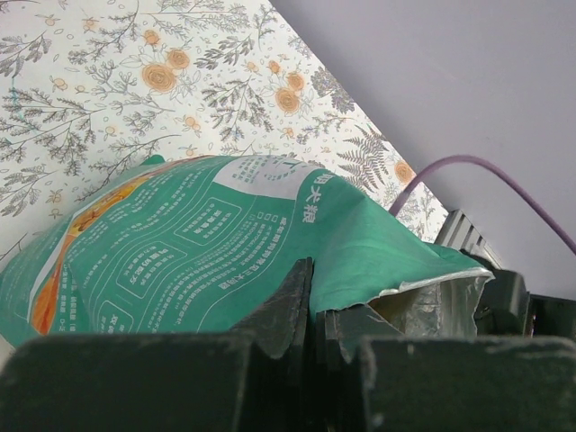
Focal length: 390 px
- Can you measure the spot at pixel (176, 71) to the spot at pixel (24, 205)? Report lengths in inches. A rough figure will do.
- About 9 inches
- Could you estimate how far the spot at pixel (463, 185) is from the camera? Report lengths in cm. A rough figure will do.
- About 68 centimeters
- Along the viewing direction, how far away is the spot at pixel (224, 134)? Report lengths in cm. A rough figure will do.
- About 52 centimeters
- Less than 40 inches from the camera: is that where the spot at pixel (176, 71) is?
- Yes
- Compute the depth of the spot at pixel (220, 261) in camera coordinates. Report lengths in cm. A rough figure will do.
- About 17 centimeters
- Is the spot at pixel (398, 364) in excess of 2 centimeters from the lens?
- Yes
